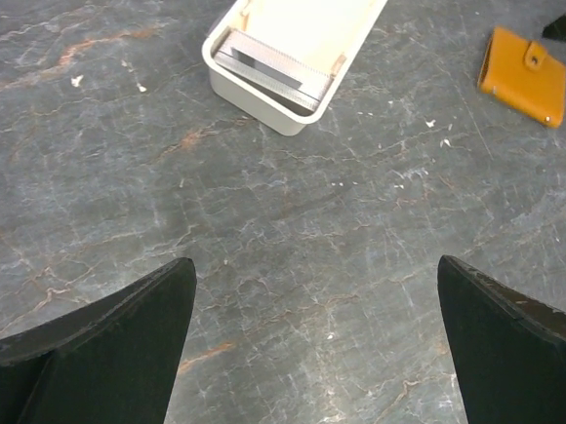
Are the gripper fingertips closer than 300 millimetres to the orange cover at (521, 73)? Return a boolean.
false

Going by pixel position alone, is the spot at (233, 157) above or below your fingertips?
above

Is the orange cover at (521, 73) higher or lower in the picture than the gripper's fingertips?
higher

